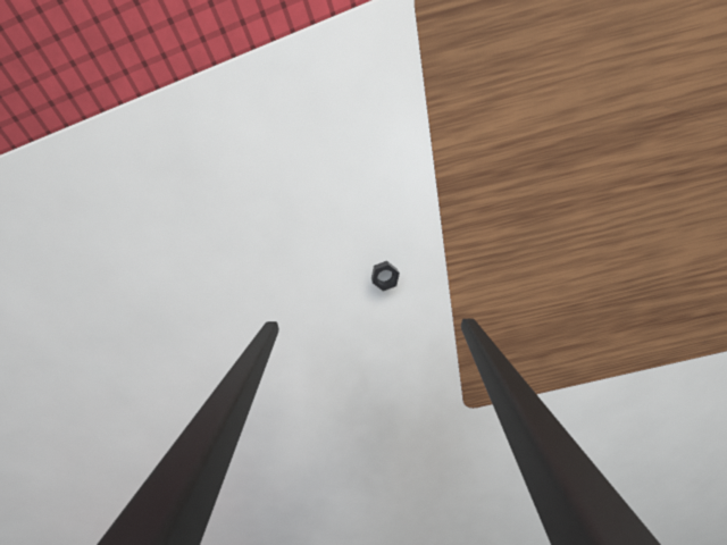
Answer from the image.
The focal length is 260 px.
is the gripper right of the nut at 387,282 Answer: no
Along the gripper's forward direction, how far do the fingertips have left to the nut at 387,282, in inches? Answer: approximately 3 inches
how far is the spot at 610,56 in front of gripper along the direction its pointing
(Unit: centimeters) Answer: approximately 11 centimeters
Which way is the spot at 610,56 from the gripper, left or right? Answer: right
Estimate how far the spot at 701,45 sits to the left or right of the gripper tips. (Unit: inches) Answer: right: 8 inches
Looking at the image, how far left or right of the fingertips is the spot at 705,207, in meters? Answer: right: 0.26 meters
